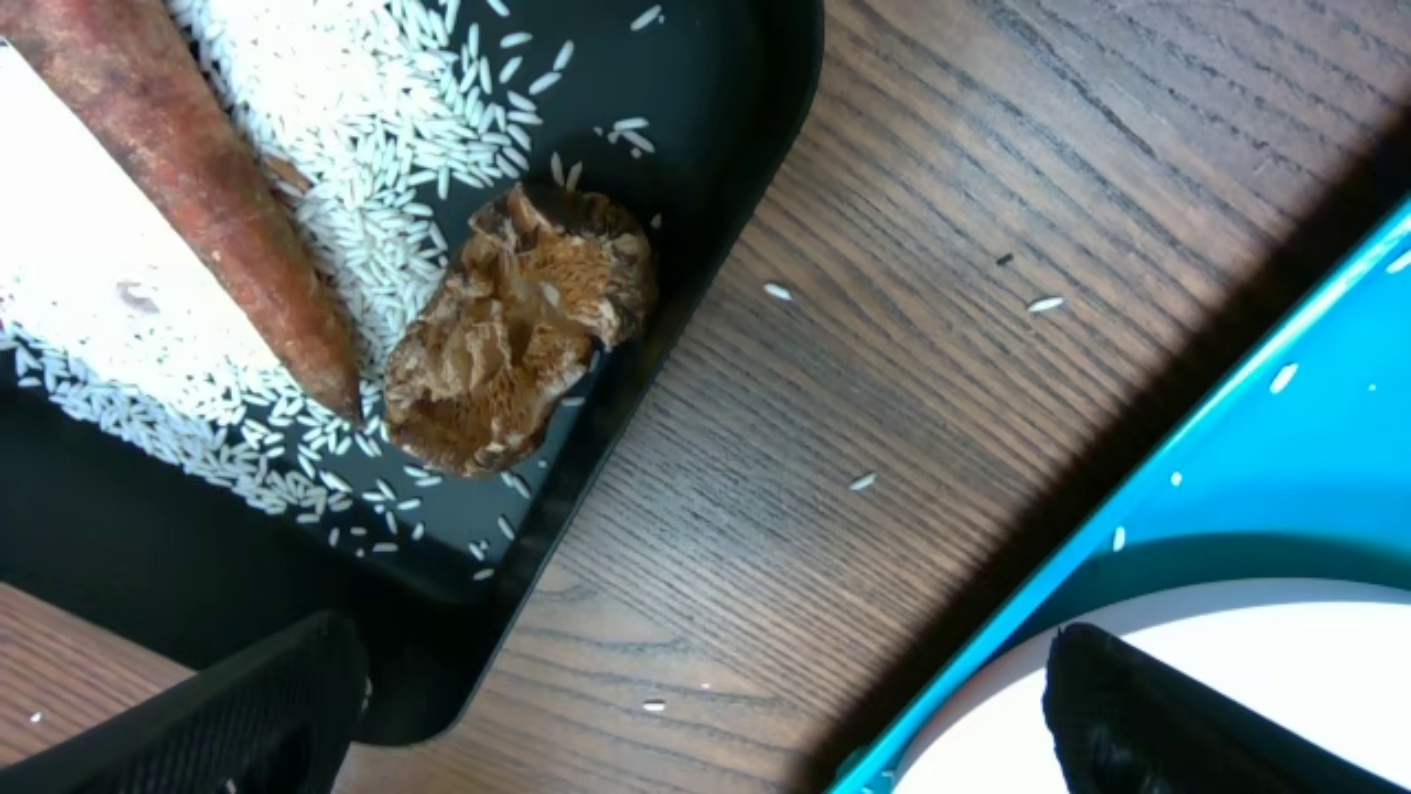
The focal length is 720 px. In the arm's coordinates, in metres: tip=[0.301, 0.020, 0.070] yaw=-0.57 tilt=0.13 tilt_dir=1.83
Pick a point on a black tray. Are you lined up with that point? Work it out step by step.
Black tray: pixel (144, 550)
Spot straight below the gripper: (736, 423)
Error right in the picture ≈ -0.142 m
Error up in the picture ≈ -0.032 m
Picture right, in the arm's axes = (cos(yaw), sin(yaw)) = (cos(-0.57), sin(-0.57)) = (0.842, -0.540)
Picture up, in the arm's axes = (-sin(yaw), cos(yaw)) = (0.540, 0.842)
Move = error right × picture right + error up × picture up = -0.142 × (0.842, -0.540) + (-0.032) × (0.540, 0.842) = (-0.137, 0.050) m
New position = tip + move = (0.301, 0.020) + (-0.137, 0.050) = (0.164, 0.070) m
Distance to move = √((-0.137)² + 0.050²) = 0.146 m
Lined up (within 0.02 m)? 0.146 ≥ 0.02, so no
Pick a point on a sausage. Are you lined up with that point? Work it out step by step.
Sausage: pixel (104, 51)
Spot straight below the gripper: (736, 423)
Error right in the picture ≈ -0.113 m
Error up in the picture ≈ 0.077 m
Picture right, in the arm's axes = (cos(yaw), sin(yaw)) = (cos(-0.57), sin(-0.57)) = (0.842, -0.540)
Picture up, in the arm's axes = (-sin(yaw), cos(yaw)) = (0.540, 0.842)
Move = error right × picture right + error up × picture up = -0.113 × (0.842, -0.540) + 0.077 × (0.540, 0.842) = (-0.054, 0.126) m
New position = tip + move = (0.301, 0.020) + (-0.054, 0.126) = (0.247, 0.146) m
Distance to move = √((-0.054)² + 0.126²) = 0.137 m
Lined up (within 0.02 m)? 0.137 ≥ 0.02, so no
